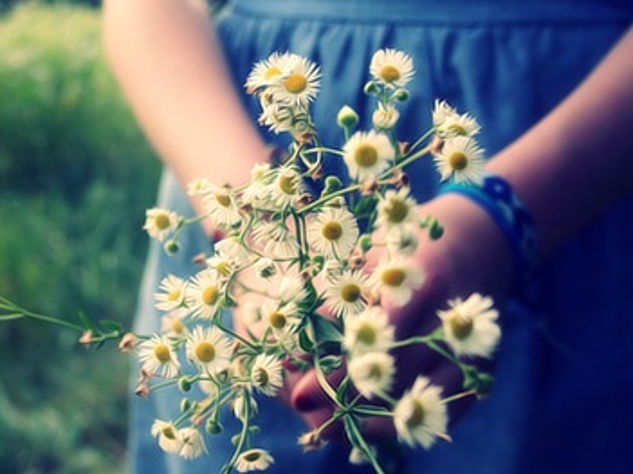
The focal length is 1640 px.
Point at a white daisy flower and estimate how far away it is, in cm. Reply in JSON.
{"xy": [421, 415], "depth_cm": 51.8}
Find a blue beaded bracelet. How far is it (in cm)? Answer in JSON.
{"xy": [505, 222], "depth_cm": 74.2}
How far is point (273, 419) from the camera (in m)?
0.956
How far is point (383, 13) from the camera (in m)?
0.923
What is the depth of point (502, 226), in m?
0.739
